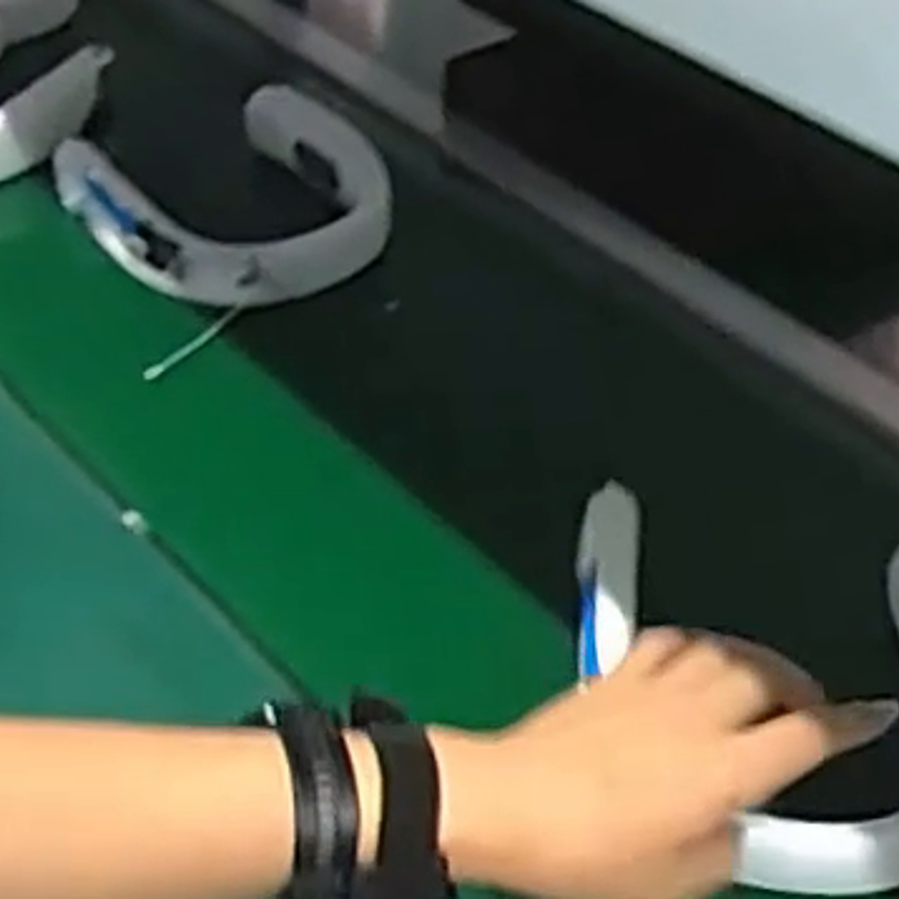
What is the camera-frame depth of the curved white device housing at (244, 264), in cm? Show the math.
Edge pixels: (94, 241), (384, 162)
Real size parallel to the image plane ≈ 20.4 cm
Size in pixels = √((384 − 94)² + (241 − 162)²) = 301 px
Focal length ≈ 1520 px
Depth = focal length × real size ÷ size in pixels = 1520 × 20.4 ÷ 301 = 103.0 cm
